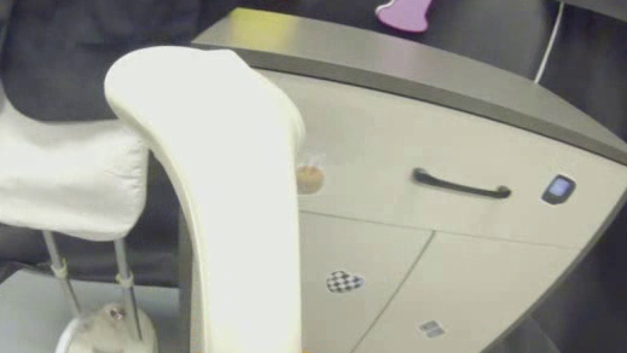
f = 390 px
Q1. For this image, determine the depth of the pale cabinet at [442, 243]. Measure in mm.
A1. 376 millimetres.

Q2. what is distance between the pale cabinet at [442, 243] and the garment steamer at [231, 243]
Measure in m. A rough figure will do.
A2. It's about 0.31 metres.

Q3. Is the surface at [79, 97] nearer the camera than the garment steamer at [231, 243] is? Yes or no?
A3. no

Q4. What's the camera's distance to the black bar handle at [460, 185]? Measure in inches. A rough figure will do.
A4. It's about 13 inches away.

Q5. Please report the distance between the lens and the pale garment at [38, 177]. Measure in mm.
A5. That's 352 millimetres.

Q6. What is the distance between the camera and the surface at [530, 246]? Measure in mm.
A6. 385 millimetres, roughly.

